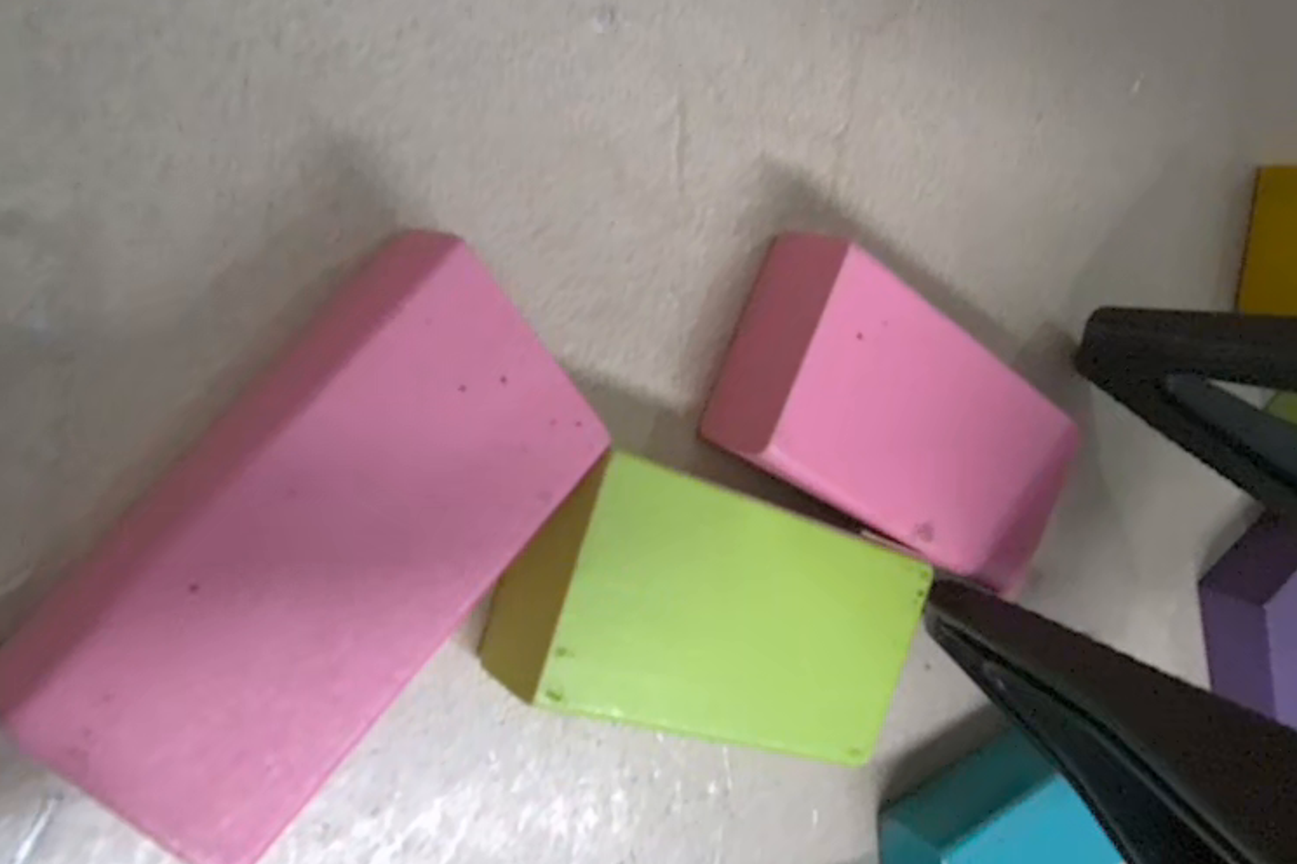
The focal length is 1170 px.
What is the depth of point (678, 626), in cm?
14.0
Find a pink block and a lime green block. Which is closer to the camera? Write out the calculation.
Pink block: pixel (309, 553), depth ≈ 11.0 cm
Lime green block: pixel (702, 617), depth ≈ 14.2 cm
Comparison: 11.0 < 14.2
Closer to the camera: pink block
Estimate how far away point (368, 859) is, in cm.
13.7
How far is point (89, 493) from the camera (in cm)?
11.1
